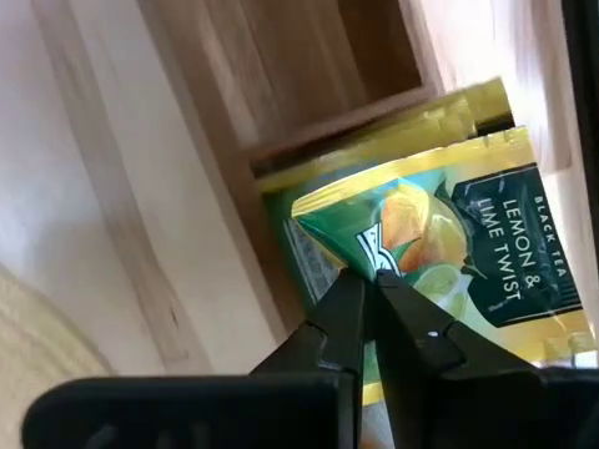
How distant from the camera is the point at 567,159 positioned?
213 millimetres

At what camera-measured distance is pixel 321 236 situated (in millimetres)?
105

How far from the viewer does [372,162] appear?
0.120 metres

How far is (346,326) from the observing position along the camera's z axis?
7.2 cm

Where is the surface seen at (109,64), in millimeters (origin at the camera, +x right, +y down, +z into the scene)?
(-66, -56, 148)

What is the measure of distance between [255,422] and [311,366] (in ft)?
0.079

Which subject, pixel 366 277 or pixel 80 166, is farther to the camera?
pixel 80 166

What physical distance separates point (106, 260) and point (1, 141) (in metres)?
0.050

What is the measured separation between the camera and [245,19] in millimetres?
157

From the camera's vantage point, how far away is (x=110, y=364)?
6.09 inches

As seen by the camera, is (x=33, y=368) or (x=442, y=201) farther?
(x=33, y=368)

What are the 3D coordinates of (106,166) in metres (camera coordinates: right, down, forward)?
(-0.068, -0.021, 0.150)

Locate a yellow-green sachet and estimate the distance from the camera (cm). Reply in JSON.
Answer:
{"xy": [457, 262], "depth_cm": 10.6}

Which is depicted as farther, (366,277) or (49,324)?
(49,324)

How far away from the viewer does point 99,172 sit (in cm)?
14.9

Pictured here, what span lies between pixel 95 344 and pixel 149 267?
0.033m

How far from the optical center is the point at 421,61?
18.2 cm

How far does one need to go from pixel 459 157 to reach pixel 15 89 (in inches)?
5.62
